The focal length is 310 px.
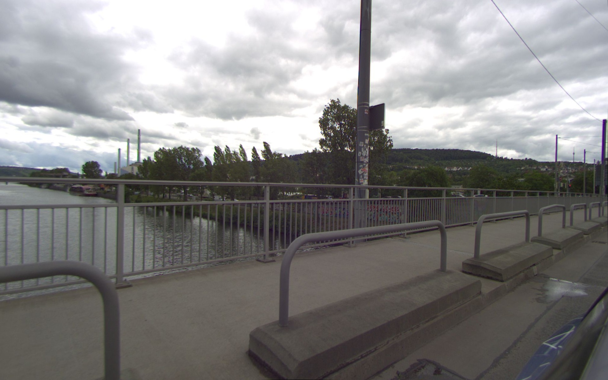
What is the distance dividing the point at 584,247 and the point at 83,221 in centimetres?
1108

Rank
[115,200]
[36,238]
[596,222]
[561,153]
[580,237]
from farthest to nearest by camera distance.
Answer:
[561,153] → [596,222] → [580,237] → [115,200] → [36,238]

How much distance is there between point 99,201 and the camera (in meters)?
3.86

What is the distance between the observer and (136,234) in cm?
415

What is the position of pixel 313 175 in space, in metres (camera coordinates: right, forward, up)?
(3.45, 78.86, 2.61)

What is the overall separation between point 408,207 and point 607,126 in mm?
45885

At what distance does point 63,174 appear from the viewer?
362 cm

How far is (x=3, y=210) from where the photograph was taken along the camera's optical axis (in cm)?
335

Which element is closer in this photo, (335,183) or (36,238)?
(36,238)

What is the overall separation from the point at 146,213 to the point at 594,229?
13327mm

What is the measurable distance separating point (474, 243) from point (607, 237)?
6.44m

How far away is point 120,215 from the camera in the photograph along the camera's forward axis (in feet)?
13.1

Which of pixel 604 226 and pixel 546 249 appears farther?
pixel 604 226

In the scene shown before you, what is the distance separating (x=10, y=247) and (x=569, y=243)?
10796mm

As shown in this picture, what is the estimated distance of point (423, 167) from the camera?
5450cm

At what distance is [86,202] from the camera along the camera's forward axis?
3767 mm

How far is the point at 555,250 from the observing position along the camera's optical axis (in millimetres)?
6793

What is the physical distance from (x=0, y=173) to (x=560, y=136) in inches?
2815

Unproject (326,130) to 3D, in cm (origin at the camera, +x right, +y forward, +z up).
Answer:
(552, 6485, 1100)

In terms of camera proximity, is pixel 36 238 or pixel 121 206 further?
pixel 121 206

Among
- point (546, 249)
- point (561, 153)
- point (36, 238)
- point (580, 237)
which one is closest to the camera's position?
point (36, 238)

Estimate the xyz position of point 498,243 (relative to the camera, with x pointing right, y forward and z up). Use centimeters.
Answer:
(481, 760, -133)

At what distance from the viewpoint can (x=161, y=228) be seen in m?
4.23
